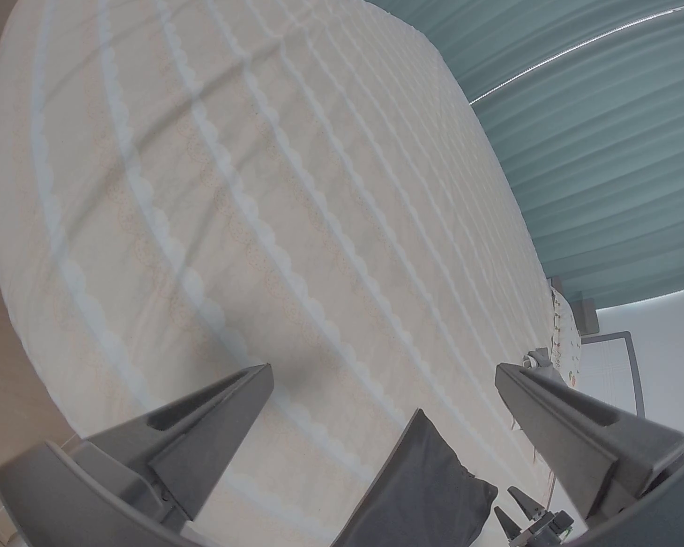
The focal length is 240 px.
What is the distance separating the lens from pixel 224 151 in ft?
0.68

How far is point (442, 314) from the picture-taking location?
36.3 cm

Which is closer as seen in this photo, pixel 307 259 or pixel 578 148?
pixel 307 259

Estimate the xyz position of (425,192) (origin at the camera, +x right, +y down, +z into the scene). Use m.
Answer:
(0.148, -0.145, 0.405)

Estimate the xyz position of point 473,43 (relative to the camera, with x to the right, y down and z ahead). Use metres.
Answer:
(0.718, -1.341, 0.910)

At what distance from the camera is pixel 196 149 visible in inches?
7.54

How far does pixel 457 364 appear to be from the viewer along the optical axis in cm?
36.7

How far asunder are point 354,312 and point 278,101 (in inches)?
10.40

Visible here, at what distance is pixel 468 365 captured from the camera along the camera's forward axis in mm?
387

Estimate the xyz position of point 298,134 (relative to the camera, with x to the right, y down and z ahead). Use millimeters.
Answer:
(-56, -162, 261)

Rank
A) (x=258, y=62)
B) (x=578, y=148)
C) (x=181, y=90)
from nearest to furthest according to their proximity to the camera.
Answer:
(x=181, y=90) < (x=258, y=62) < (x=578, y=148)

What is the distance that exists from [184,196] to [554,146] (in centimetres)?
168.2

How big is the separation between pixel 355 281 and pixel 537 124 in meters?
1.54

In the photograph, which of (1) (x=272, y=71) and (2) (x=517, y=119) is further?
(2) (x=517, y=119)

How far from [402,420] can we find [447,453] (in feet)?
0.29

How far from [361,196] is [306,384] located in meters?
0.23

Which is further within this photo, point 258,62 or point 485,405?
point 485,405

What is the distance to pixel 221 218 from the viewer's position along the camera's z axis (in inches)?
7.87

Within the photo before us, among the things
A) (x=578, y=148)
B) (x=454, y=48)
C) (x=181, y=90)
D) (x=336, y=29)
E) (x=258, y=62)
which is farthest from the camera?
(x=454, y=48)

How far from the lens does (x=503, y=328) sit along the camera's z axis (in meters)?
0.52

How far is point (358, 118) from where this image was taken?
334 mm

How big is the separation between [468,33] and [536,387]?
5.827 feet

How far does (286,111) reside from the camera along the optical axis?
0.840 ft
